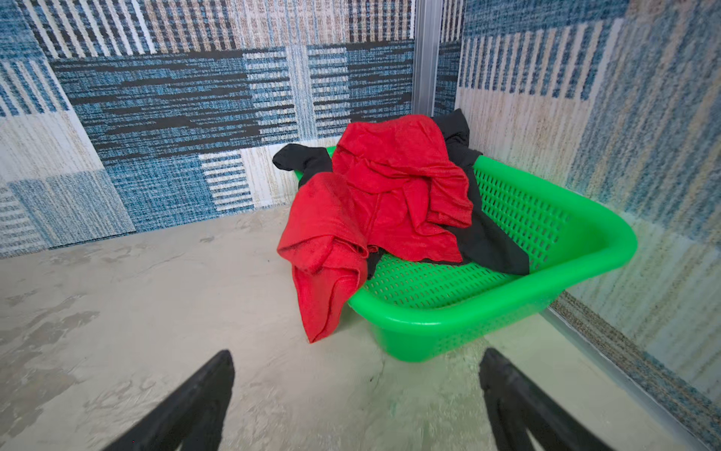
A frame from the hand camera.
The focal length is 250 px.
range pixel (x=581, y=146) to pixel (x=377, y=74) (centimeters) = 34.1
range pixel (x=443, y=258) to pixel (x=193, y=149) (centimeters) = 44.5
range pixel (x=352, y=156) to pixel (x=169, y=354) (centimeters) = 32.5
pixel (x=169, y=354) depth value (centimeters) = 25.0
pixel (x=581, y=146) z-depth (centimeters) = 25.3
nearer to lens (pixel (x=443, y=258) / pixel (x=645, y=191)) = pixel (x=645, y=191)
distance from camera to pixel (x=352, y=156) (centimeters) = 40.8
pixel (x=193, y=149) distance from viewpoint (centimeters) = 44.3
